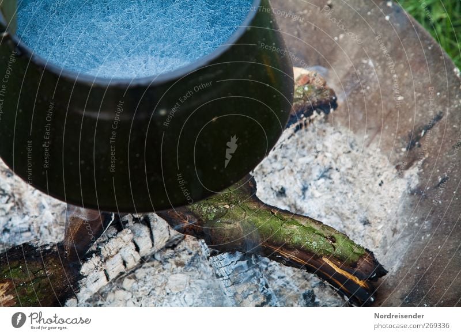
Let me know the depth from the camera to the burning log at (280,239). 76.2 centimeters
